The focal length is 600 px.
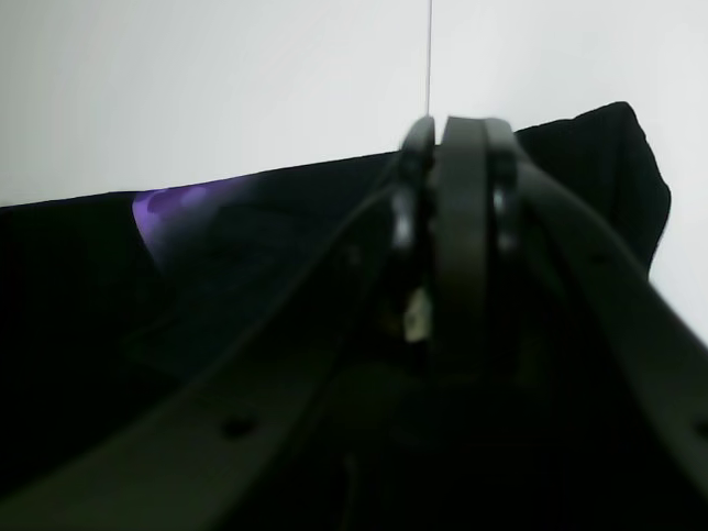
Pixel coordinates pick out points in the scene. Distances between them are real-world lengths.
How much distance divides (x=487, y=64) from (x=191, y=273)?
179 millimetres

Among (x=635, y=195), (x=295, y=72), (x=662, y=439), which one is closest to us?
(x=662, y=439)

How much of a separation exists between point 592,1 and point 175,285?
0.247 m

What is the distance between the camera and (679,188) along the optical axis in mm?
232

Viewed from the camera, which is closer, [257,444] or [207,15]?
[257,444]

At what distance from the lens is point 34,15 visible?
1.420 feet

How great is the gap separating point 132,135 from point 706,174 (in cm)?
31.0

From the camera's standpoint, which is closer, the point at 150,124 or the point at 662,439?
the point at 662,439

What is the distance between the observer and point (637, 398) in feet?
0.192

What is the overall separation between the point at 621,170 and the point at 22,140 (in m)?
0.360

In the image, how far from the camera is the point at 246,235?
316mm

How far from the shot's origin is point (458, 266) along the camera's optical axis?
0.302ft

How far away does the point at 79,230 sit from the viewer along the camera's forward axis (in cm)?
36.8

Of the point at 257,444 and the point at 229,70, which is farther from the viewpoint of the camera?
the point at 229,70

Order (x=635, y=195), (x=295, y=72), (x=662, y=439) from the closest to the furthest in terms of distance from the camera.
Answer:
(x=662, y=439) → (x=635, y=195) → (x=295, y=72)

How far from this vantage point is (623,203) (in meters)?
0.242

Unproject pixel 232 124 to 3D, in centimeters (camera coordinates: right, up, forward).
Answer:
(-6.4, 7.8, 34.3)

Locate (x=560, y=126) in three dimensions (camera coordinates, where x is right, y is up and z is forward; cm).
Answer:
(9.4, 6.3, 26.0)

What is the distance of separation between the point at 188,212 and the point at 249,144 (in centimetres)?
4.8

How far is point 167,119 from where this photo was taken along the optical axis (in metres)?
0.364

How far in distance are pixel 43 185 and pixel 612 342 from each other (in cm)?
39.5

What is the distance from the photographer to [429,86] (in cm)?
29.4

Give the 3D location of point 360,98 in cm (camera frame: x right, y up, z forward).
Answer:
(0.4, 8.6, 31.0)
